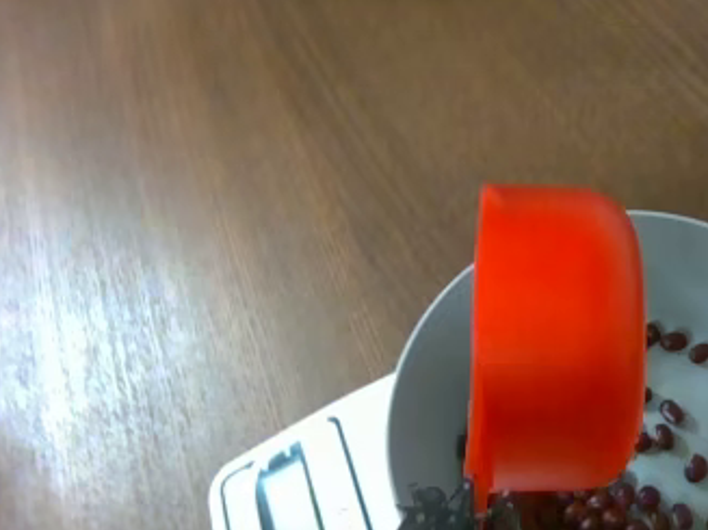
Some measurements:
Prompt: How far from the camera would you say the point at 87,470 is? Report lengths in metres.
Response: 0.339 metres

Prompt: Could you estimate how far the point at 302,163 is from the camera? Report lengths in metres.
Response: 0.397 metres

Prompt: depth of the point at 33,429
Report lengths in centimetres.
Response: 36.6 centimetres

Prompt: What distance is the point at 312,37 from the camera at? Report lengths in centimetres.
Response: 45.8 centimetres

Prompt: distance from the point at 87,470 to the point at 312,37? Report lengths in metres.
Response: 0.280 metres

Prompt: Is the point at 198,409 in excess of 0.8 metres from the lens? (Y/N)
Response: N

